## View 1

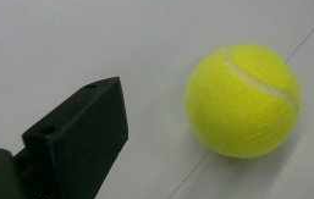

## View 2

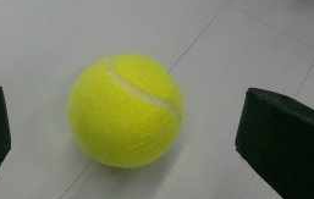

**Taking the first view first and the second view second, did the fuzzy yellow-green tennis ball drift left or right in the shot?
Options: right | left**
left

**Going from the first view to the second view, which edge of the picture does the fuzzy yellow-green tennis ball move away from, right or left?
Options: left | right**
right

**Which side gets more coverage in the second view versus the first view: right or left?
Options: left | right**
right

